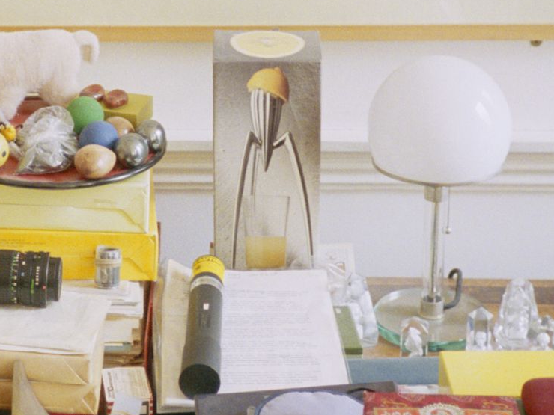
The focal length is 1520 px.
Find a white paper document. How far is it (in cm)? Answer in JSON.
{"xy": [10, 322], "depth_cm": 180.0}
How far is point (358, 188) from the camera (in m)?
2.33
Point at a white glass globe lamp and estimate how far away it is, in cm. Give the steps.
Position in the image: (437, 155)
Endpoints: (430, 348), (443, 57)
Size in pixels = √((443 - 430)² + (348 - 57)²) = 291 px
True size ≈ 37.2 cm
Depth = focal length × true size / size in pixels = 1520 × 37.2 / 291 = 194.3 cm
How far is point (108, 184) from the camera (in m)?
1.91
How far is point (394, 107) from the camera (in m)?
1.95
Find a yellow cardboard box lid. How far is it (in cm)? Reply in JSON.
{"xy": [510, 370], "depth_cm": 175.5}
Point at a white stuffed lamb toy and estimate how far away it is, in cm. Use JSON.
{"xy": [21, 66], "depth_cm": 201.8}
